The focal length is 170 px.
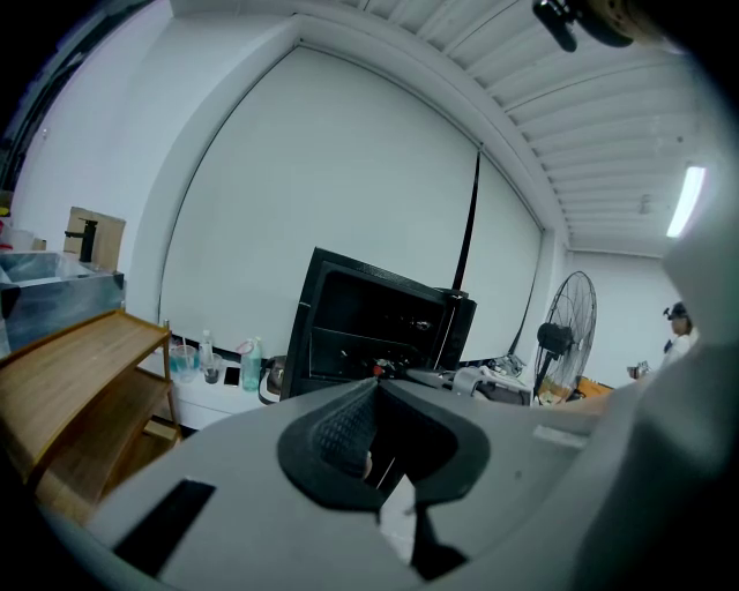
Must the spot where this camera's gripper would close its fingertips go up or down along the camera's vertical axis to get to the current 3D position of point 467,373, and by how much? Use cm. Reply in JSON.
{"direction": "down", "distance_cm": 4.7}

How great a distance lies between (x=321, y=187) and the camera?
0.776 m

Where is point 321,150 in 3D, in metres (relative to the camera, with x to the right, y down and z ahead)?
(-0.262, -0.757, 0.741)

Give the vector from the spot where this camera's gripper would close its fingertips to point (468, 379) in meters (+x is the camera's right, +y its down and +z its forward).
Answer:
(0.110, 0.050, 0.076)

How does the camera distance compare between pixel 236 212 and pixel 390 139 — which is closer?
pixel 236 212

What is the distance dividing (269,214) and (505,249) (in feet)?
6.415

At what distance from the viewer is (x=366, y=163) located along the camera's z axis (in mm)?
838

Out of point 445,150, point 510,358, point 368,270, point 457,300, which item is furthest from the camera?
point 510,358

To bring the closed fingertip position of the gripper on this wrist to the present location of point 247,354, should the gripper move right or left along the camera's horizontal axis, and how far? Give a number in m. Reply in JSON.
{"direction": "left", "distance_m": 0.540}

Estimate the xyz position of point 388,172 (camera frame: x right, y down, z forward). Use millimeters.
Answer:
(98, -716, 895)

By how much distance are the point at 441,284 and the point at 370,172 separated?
843 millimetres

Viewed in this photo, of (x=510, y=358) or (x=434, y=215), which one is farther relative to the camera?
(x=510, y=358)

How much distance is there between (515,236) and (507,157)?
0.836m

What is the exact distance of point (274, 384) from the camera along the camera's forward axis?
27.70 inches

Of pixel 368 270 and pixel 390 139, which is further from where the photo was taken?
pixel 390 139

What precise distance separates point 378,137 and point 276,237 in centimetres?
83.6

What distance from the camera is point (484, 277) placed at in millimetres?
1340

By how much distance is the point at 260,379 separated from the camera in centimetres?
74.2

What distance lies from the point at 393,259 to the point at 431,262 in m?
0.290

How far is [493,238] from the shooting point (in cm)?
135.0

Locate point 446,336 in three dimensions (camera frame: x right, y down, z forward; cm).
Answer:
(19.4, 10.9, 42.7)

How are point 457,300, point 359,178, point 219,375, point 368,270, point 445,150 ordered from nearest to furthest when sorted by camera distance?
point 368,270 < point 457,300 < point 219,375 < point 359,178 < point 445,150

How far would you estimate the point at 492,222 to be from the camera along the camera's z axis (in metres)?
1.328

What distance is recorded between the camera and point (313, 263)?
0.306 meters

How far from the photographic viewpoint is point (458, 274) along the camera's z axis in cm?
121.8

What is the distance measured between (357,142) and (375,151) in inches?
4.68

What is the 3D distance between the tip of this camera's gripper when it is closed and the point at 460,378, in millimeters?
145
